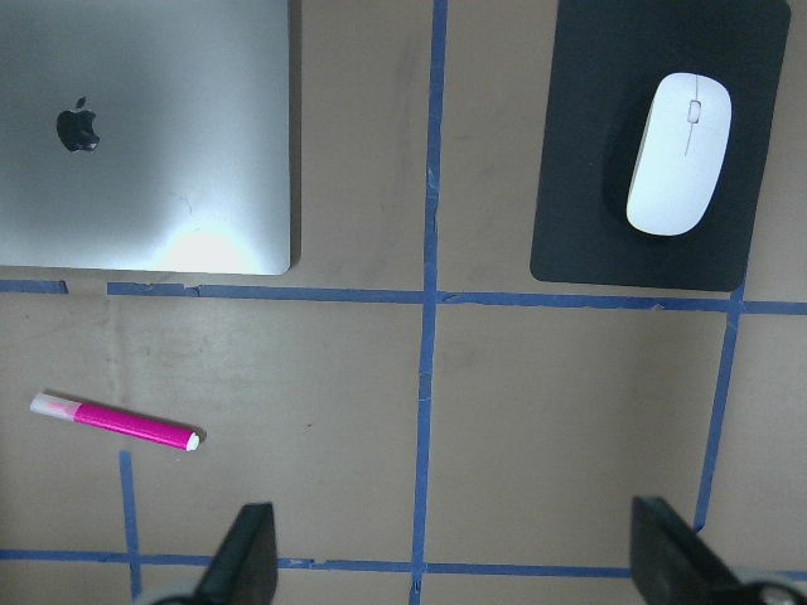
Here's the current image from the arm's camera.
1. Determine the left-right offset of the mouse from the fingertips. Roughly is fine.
right: 18 centimeters
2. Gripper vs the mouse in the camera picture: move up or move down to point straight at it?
up
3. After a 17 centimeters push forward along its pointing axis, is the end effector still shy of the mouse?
yes
